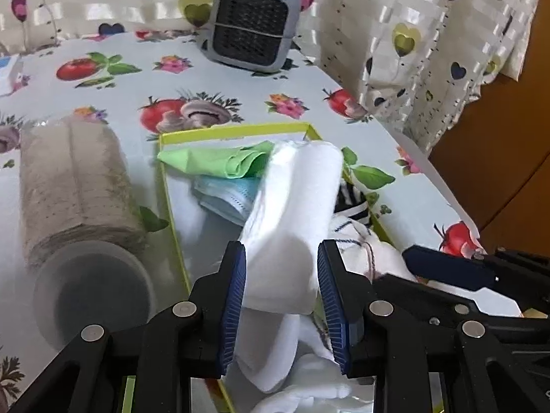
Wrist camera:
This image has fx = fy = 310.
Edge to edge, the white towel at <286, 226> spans 4.0 centimeters.
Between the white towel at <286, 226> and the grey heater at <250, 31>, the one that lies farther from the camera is the grey heater.
